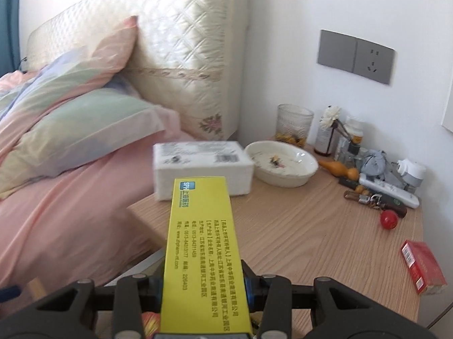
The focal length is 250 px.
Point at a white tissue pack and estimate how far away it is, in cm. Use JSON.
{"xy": [174, 159], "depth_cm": 32.6}
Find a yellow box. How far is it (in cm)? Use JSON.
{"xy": [204, 294], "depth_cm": 9.9}
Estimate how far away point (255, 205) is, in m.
0.352
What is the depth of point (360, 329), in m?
0.054
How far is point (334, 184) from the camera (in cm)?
41.5
